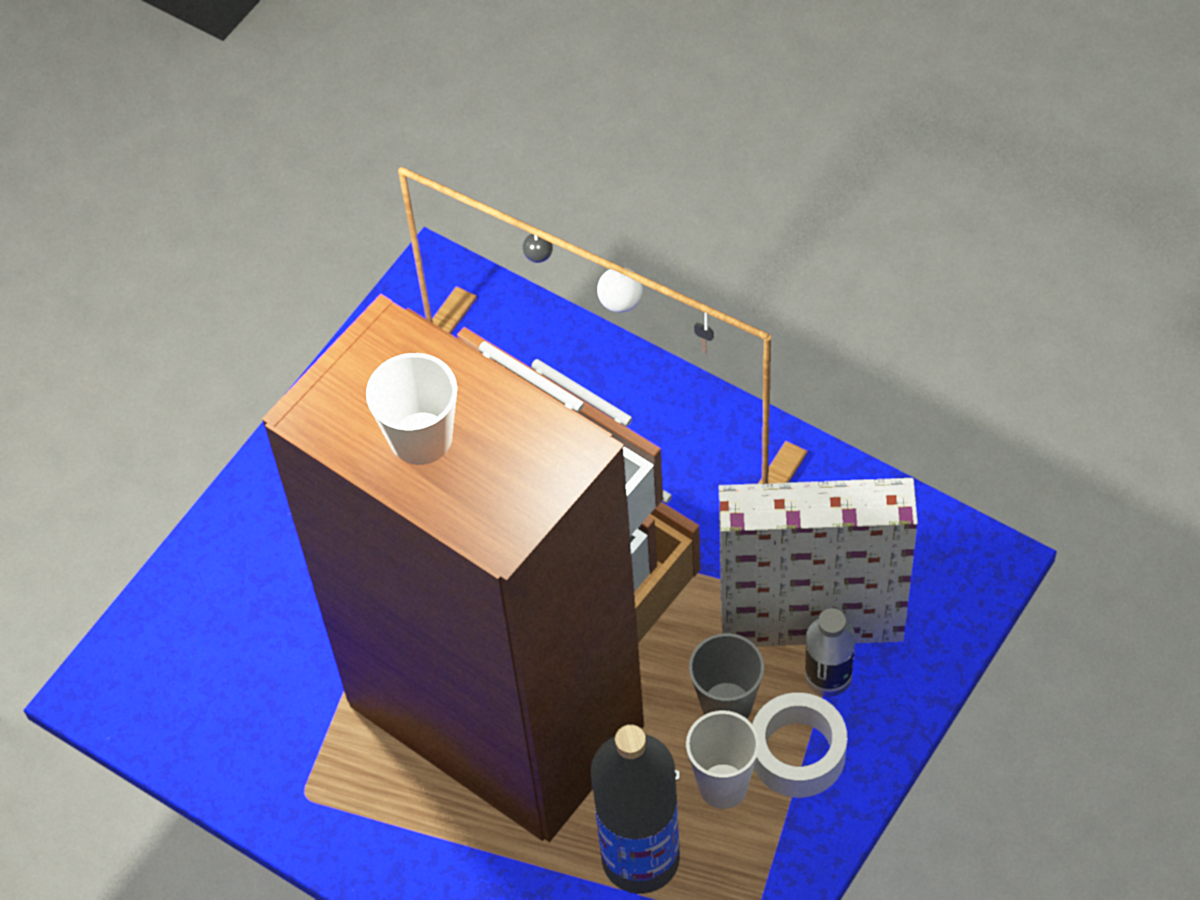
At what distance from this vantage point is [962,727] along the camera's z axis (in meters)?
3.779

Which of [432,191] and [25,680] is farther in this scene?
[432,191]

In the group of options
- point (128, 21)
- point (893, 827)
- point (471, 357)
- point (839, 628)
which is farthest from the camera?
point (128, 21)

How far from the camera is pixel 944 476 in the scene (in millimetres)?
4004

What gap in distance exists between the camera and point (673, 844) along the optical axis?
2.771 meters

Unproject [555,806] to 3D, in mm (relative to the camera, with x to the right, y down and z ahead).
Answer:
(-49, 393, 2818)

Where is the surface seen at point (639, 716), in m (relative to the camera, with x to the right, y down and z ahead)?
(0.045, 0.302, 2.904)

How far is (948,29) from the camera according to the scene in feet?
14.678

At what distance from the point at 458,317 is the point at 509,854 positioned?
2.385 feet

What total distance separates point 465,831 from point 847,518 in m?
0.565

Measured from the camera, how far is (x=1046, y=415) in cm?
405.3

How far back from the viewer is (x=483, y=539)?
2366mm

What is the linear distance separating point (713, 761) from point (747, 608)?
0.581 feet

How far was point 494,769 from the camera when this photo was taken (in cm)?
278.7

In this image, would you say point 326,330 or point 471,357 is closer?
point 471,357

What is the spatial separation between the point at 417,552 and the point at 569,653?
0.241 m

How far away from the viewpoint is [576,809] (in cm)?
288.9

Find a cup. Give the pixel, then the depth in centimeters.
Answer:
[414, 406], 242.8 centimeters
